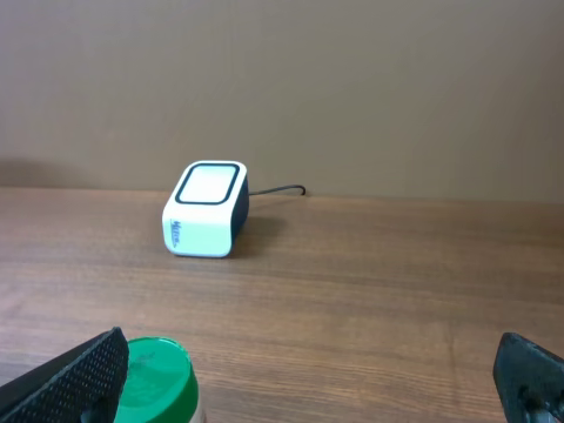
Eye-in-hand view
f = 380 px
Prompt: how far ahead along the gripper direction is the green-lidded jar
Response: ~7 centimeters

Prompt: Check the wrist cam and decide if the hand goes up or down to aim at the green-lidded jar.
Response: Down

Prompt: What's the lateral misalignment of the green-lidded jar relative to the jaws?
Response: Left: 8 centimeters

